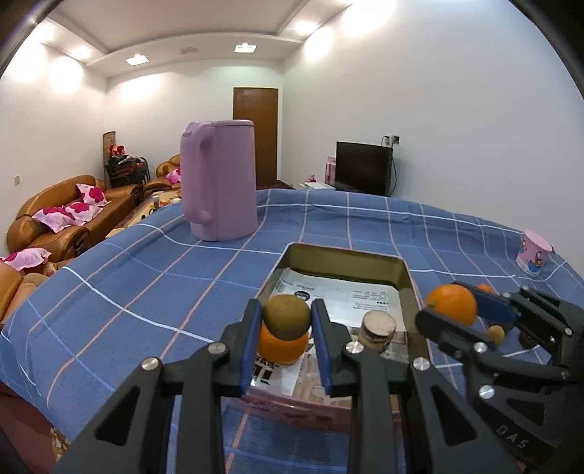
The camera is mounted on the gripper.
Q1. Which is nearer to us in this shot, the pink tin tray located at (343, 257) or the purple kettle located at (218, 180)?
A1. the pink tin tray

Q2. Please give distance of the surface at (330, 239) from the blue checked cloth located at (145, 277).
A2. around 31.5 cm

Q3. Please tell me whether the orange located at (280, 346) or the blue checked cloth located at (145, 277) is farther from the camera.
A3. the blue checked cloth

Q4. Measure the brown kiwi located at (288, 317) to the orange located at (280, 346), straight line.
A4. around 6.2 cm

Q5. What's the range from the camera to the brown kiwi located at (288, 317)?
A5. around 11.0 cm

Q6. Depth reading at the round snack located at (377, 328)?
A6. around 17.3 cm

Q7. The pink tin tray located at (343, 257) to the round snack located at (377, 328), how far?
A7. around 11.7 cm

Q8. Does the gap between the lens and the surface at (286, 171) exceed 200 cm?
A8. yes

